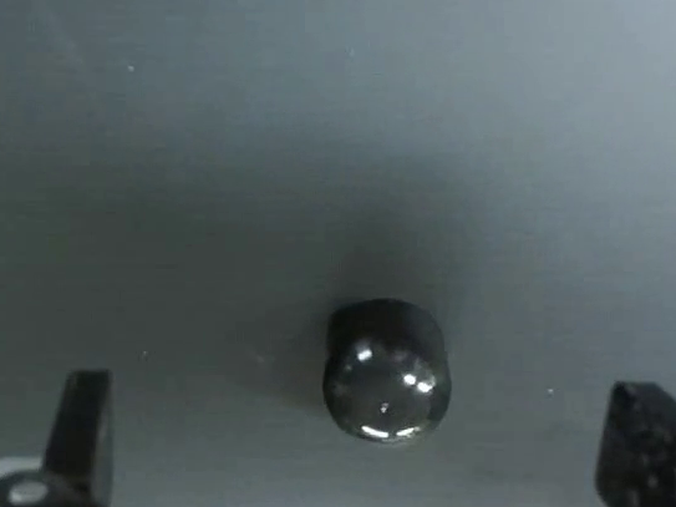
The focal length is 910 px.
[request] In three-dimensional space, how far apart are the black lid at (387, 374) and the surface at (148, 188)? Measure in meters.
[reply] roughly 0.132 m
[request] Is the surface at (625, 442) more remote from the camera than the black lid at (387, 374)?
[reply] no
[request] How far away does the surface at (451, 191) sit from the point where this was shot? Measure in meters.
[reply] roughly 0.392 m
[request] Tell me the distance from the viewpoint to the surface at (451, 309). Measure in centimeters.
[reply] roughly 40.8 cm
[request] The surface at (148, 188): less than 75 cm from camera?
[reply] yes
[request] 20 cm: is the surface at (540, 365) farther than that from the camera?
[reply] yes
